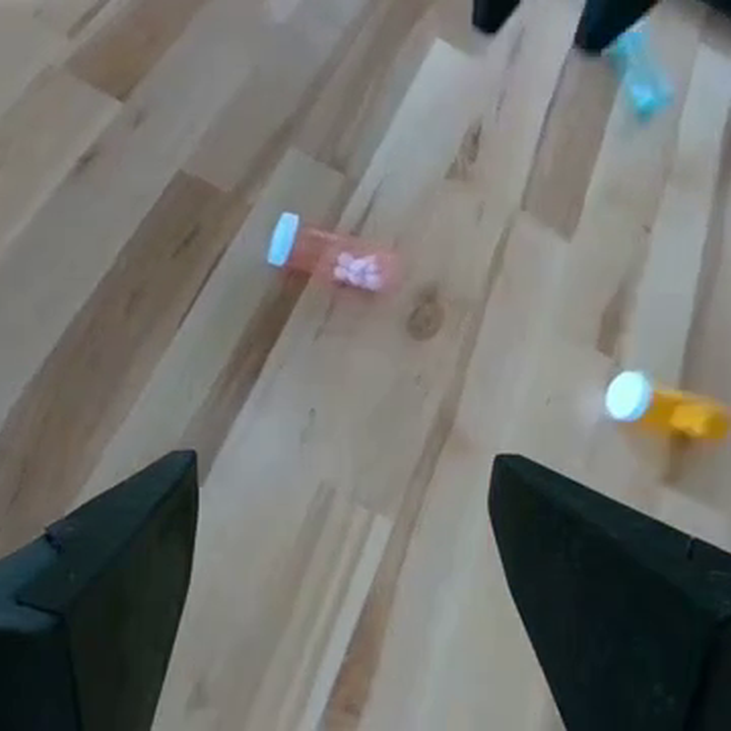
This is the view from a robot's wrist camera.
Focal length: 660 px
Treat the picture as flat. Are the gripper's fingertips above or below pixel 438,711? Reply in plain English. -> In the picture, the gripper's fingertips are above pixel 438,711.
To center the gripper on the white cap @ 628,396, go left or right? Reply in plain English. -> Measured against the claw, the white cap @ 628,396 lies right.
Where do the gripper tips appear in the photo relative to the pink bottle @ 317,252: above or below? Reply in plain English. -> The gripper tips appear below the pink bottle @ 317,252 in the photo.
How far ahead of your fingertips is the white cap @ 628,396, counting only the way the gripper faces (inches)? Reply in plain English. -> Along the tool axis, the white cap @ 628,396 sits beyond the tool tip by 9.2 inches.
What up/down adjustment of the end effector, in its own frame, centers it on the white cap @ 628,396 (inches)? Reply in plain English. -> The TCP, moving up or down in the gripper frame to center on the white cap @ 628,396, needs to go 3.1 inches down.
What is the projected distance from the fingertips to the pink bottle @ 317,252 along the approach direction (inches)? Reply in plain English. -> Moving straight along its axis, the tool tip reaches the level of the pink bottle @ 317,252 after 10.0 inches.
